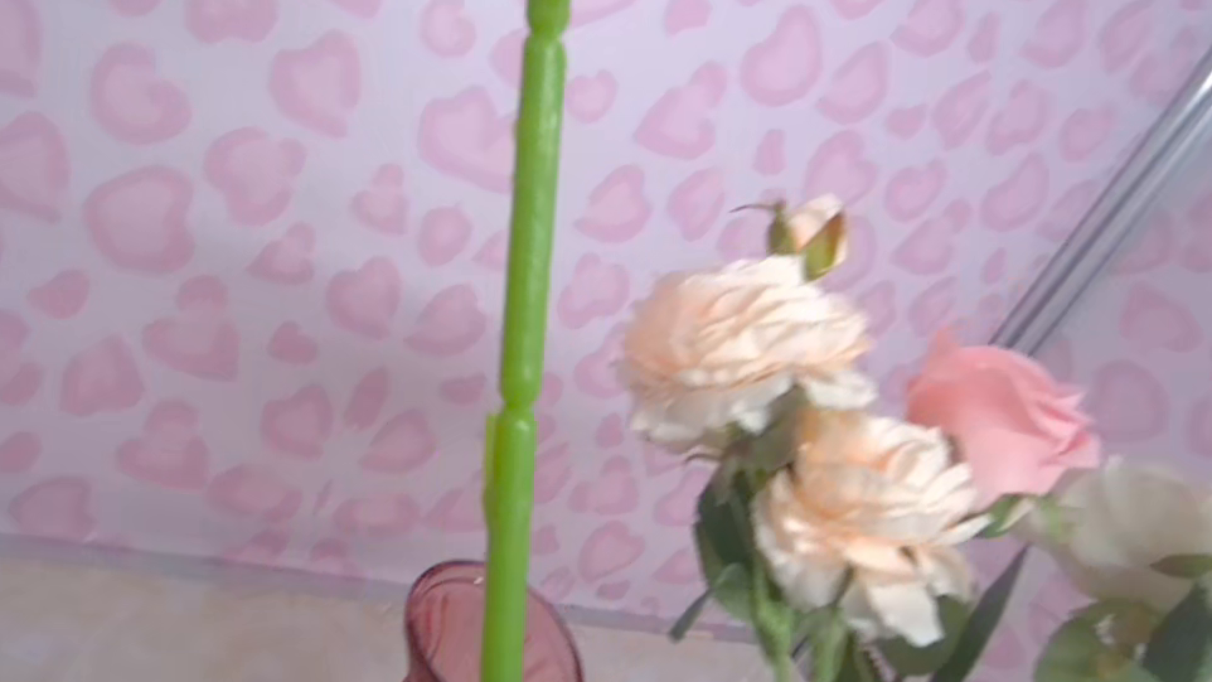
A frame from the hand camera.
Suppose the image is mirrored across its vertical midline. Is the pink rose seen at (990, 397) then right or left of centre?
=> left
When the pink rose seen at (990, 397) is dragged toward the photo's centre, which side of it leads, right or left?
=> left
